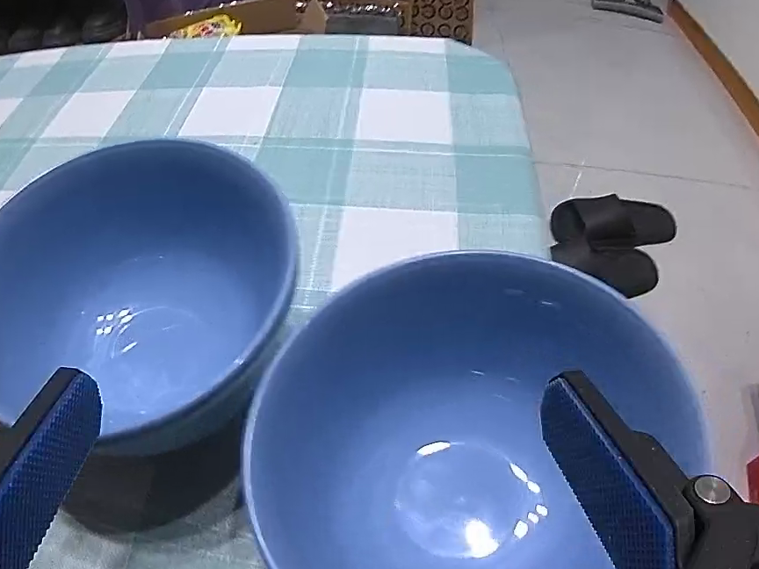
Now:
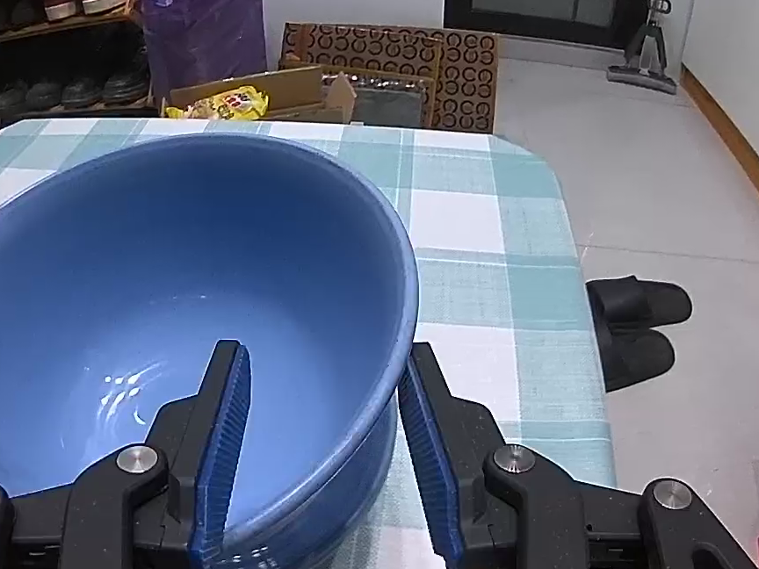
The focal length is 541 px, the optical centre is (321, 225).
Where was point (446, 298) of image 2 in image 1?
[391, 185]
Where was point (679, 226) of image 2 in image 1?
[664, 149]
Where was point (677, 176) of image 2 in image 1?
[663, 102]
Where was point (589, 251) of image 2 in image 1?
[570, 172]
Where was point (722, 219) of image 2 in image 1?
[709, 145]
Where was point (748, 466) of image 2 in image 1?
[737, 391]
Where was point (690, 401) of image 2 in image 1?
[677, 323]
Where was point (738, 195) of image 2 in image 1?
[726, 122]
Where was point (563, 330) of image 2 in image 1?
[509, 214]
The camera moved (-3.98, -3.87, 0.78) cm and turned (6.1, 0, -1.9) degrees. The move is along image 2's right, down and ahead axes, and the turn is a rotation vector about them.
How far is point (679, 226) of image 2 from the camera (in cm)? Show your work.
Match in image 1: (664, 149)
Lens distortion: too large to triangulate
Depth ≈ 107.5 cm
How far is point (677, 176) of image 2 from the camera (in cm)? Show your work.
Match in image 1: (663, 102)
Lens distortion: too large to triangulate
Depth ≈ 122.7 cm
